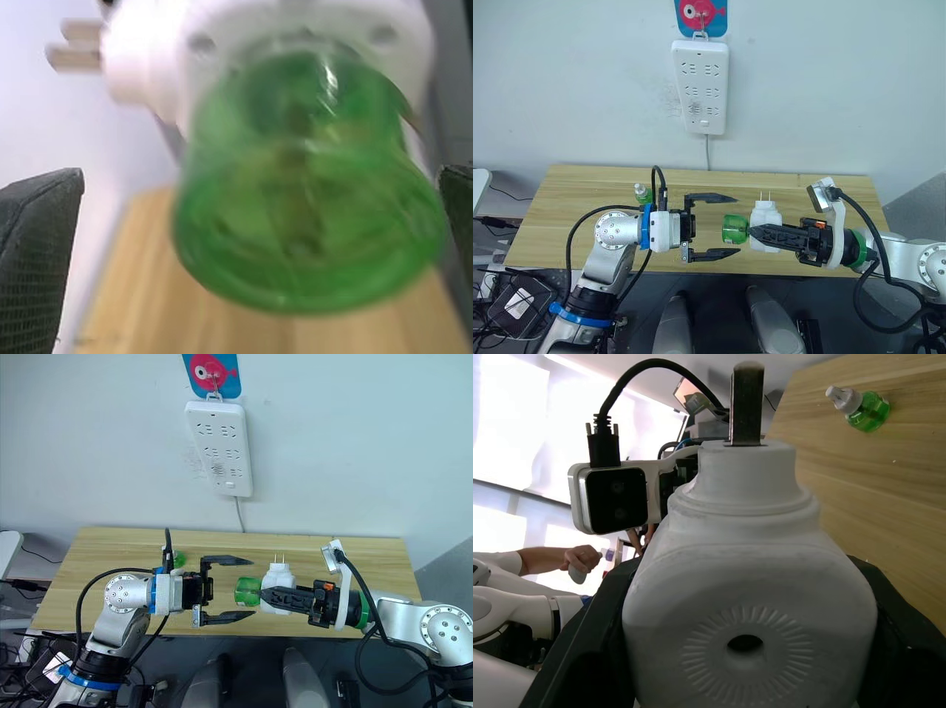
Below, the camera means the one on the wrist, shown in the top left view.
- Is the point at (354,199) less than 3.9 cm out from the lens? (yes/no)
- No
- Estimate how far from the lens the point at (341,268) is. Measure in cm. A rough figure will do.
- About 10 cm
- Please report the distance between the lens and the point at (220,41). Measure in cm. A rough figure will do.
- About 10 cm
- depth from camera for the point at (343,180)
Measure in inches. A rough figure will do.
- About 4 in
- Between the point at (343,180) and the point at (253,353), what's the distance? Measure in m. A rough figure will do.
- About 0.30 m
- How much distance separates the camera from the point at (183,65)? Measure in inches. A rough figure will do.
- About 4 in
